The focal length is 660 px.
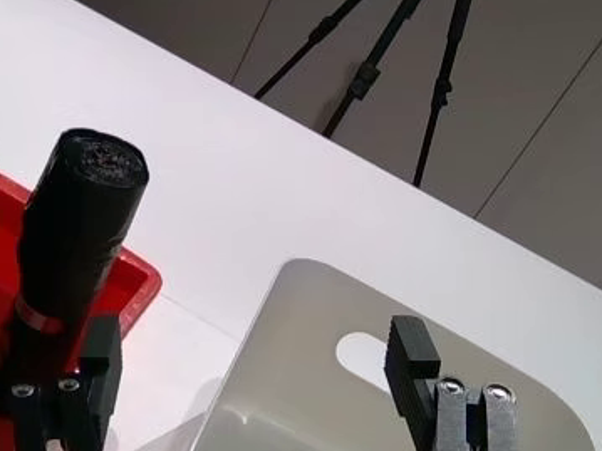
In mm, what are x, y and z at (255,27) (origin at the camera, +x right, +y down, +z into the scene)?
(-145, -635, 2067)

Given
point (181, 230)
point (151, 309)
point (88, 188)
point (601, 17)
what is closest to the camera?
point (88, 188)

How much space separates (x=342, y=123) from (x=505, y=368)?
1760 millimetres

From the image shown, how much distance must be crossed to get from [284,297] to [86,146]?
6.63 inches

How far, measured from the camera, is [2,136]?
58.3cm

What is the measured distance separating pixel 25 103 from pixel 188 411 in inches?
15.05

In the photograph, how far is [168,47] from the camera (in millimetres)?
2159

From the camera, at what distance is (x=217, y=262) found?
586 mm

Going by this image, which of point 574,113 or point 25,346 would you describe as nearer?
point 25,346

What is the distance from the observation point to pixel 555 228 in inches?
85.03

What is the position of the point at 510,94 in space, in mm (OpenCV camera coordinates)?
(608, -387, 1986)

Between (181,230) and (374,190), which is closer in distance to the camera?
(181,230)

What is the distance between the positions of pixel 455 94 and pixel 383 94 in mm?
211

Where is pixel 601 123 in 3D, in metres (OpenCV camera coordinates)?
(0.851, -0.298, 1.974)

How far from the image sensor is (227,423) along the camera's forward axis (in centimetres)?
43.1

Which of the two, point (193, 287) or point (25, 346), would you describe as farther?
point (193, 287)

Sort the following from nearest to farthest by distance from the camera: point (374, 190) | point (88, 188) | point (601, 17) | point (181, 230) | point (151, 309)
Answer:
1. point (88, 188)
2. point (151, 309)
3. point (181, 230)
4. point (374, 190)
5. point (601, 17)

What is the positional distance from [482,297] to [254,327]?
0.442 metres

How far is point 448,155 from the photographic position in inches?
83.30

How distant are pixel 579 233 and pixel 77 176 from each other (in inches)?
82.82

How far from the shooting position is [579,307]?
2.856 ft

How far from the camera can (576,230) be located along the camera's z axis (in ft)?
7.052

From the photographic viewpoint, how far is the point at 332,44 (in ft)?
6.658
